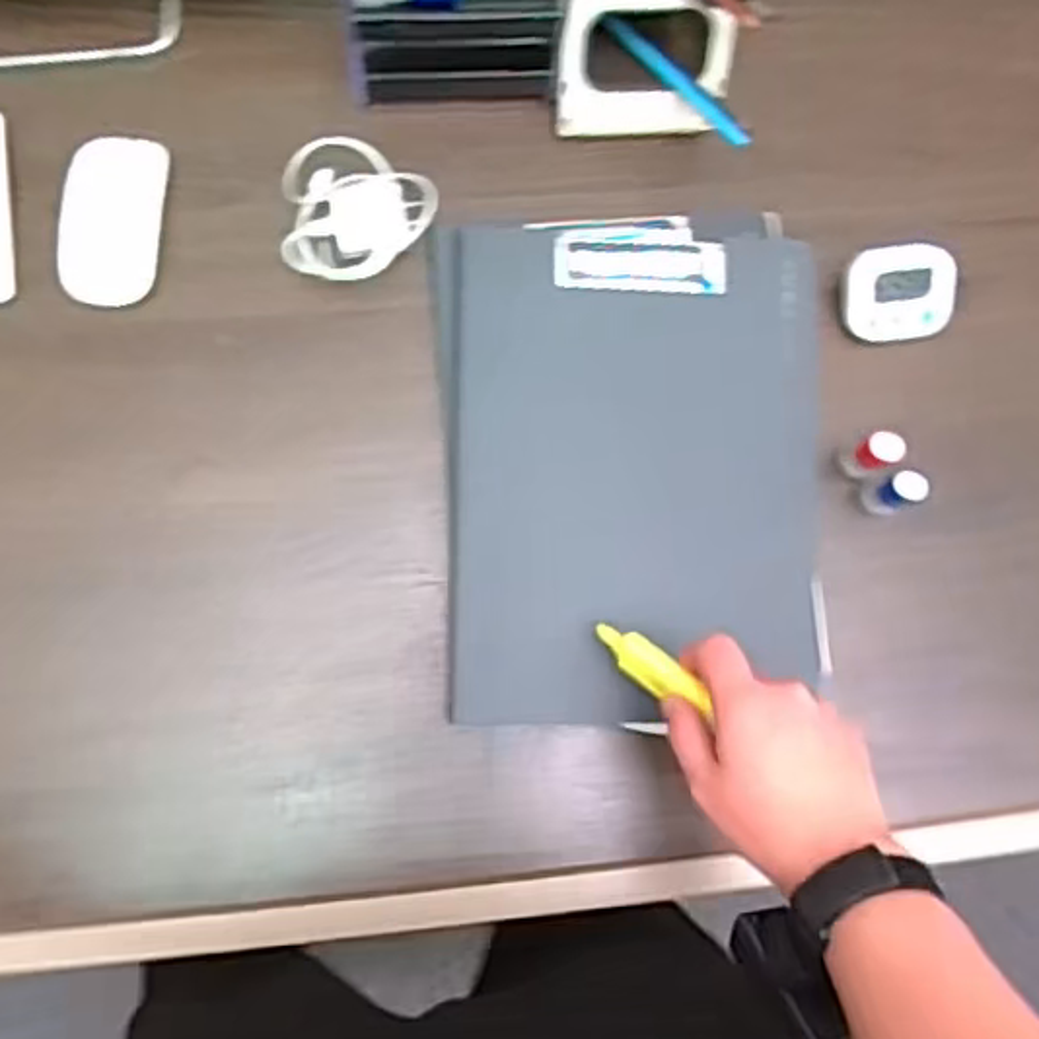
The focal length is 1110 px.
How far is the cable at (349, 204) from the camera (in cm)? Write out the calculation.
Edges: (281, 191), (438, 191)
Physical size: about 9.9 cm
Size in pixels = 438 - 281 = 157 px
Depth = focal length * physical size / size in pixels = 1110 * 9.9 / 157 = 70.0 cm
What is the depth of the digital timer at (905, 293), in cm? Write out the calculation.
Edges: (839, 293), (957, 293)
Physical size: about 7.9 cm
Size in pixels = 957 - 839 = 118 px
Depth = focal length * physical size / size in pixels = 1110 * 7.9 / 118 = 74.3 cm
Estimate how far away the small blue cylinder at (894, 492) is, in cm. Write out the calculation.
Edges: (860, 505), (928, 479)
Physical size: about 4.6 cm
Size in pixels = sqrt((928 - 860)^2 + (505 - 479)^2) = 73 px
Depth = focal length * physical size / size in pixels = 1110 * 4.6 / 73 = 69.9 cm
